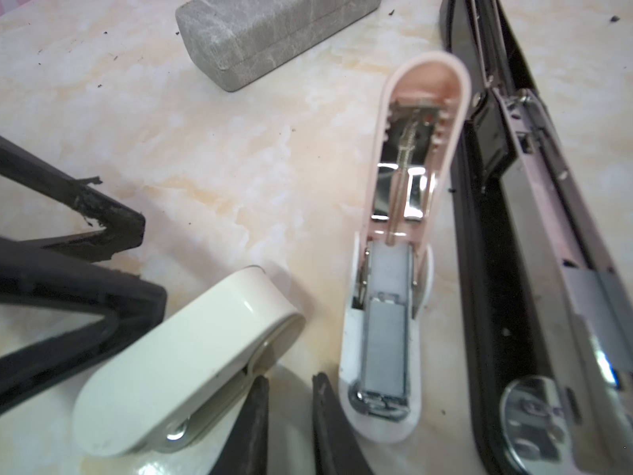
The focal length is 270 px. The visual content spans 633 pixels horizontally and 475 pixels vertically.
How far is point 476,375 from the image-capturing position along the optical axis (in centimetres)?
9.7

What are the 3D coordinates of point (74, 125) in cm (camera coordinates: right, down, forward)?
(-17.8, -7.7, 17.8)

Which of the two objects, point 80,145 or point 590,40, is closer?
point 80,145

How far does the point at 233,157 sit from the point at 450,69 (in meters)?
0.12

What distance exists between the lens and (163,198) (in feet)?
0.47

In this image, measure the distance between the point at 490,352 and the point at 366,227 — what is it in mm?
58

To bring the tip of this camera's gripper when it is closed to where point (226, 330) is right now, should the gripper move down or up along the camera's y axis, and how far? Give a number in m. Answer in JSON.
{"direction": "up", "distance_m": 0.024}

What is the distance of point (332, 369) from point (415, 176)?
0.07 meters

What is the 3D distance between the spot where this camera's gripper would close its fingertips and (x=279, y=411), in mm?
10

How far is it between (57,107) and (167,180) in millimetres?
137

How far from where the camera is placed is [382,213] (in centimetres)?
9.6

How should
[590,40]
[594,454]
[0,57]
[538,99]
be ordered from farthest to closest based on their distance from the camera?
[0,57]
[590,40]
[538,99]
[594,454]

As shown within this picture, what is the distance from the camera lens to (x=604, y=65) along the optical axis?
185mm

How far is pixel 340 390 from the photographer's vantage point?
92mm

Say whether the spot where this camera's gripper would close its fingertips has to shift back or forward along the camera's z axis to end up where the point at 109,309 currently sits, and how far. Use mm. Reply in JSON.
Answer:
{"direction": "back", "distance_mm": 30}

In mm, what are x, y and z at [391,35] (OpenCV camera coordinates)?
(57, -147, 213)

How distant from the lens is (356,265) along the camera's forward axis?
0.312 feet

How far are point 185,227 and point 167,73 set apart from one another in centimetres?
14.8

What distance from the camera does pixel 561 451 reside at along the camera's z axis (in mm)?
83

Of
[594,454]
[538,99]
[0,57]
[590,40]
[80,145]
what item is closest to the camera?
[594,454]

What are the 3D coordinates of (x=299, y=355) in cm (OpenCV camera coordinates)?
(-0.7, 4.4, 10.5)

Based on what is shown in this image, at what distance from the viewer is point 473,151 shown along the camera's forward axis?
0.14 meters

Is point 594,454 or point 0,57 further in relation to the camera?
point 0,57

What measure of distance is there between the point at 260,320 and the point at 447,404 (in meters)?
0.07

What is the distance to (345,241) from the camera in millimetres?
129

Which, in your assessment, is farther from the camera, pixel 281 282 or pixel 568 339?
pixel 281 282

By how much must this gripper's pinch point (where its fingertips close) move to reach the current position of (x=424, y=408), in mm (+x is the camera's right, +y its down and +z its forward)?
(48, 5, 3)
